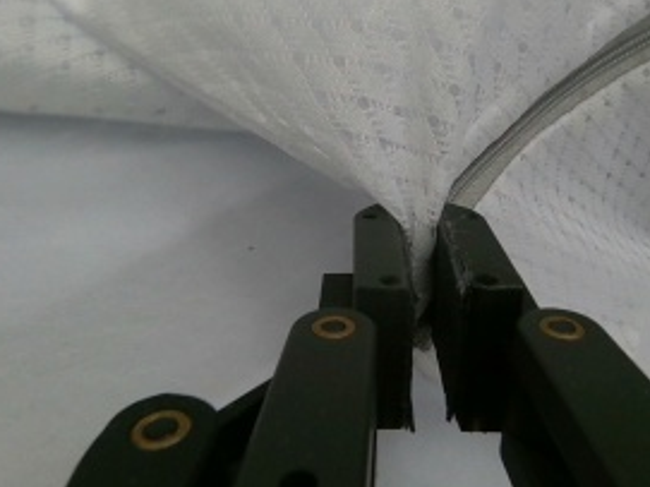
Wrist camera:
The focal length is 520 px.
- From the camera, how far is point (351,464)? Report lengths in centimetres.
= 5.3
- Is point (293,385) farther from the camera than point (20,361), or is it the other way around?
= point (20,361)
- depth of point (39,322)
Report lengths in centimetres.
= 10.8
